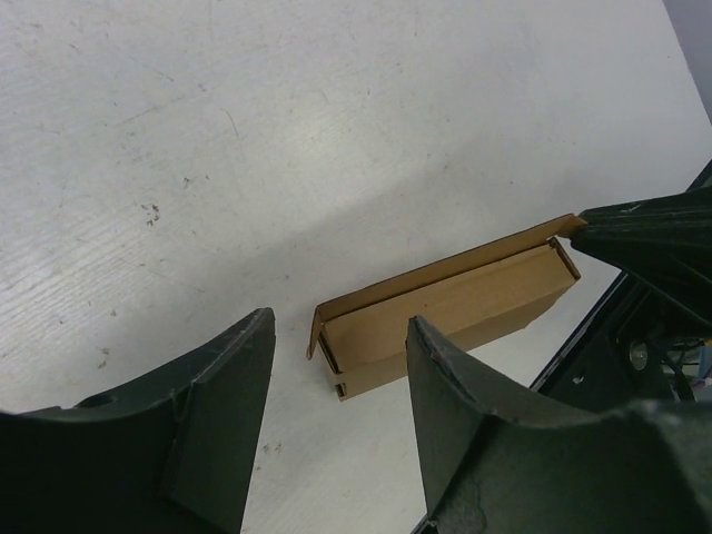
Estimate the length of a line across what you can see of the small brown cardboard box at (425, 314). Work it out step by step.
Physical span ≈ 13.6 cm
Edges: (321, 356), (568, 257)
Span in pixels = sqrt((568 - 321)^2 + (356 - 257)^2) = 266 px
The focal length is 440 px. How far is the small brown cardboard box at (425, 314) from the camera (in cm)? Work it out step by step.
Distance from the camera = focal length * physical span / span in pixels = 440 * 13.6 / 266 = 22.5 cm
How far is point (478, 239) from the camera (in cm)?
34.2
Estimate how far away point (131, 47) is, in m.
0.232
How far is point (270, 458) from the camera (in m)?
0.252
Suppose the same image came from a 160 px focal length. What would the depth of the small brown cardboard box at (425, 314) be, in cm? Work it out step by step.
Distance from the camera = focal length * physical span / span in pixels = 160 * 13.6 / 266 = 8.2 cm
